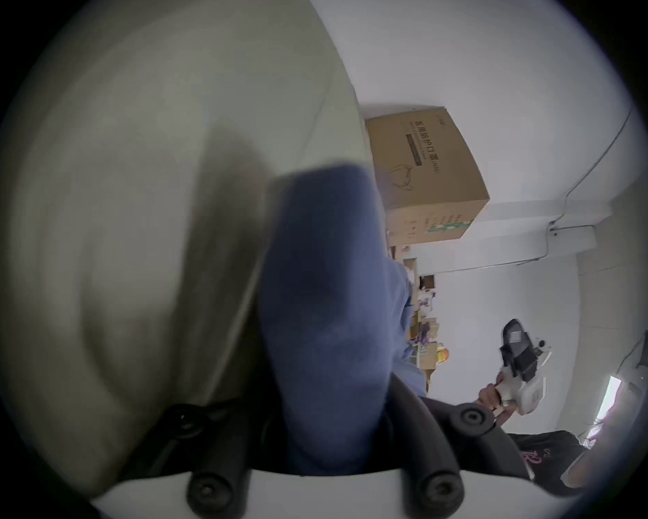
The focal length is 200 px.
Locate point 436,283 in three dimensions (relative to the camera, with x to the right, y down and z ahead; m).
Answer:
(1.836, 0.396, 2.844)

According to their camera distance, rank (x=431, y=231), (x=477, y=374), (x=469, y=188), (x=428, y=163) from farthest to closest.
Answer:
(x=477, y=374)
(x=431, y=231)
(x=428, y=163)
(x=469, y=188)

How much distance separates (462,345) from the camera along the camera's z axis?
2.480 m

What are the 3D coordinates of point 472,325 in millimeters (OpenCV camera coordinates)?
(2407, 1063, 2477)

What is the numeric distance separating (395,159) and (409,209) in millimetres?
264

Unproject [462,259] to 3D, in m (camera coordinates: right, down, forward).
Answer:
(2.162, 0.002, 2.573)

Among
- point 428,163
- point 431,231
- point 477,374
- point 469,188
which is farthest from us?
point 477,374

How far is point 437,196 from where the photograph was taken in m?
0.693

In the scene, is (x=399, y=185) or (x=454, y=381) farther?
(x=454, y=381)

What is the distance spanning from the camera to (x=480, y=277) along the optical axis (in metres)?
2.546

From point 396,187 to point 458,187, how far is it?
274 millimetres

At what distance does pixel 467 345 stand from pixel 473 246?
5.304ft

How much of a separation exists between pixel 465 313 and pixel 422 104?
10.006ft

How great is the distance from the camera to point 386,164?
80.5 centimetres

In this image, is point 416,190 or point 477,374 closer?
point 416,190

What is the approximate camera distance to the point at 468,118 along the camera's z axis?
76.1 centimetres

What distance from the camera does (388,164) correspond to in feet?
2.631

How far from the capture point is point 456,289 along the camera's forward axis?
269.1cm

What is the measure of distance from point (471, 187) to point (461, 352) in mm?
3049

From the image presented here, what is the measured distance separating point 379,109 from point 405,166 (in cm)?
40.5

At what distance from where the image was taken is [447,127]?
2.366 feet

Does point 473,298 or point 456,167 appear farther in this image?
point 473,298

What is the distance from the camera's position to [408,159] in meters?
0.770
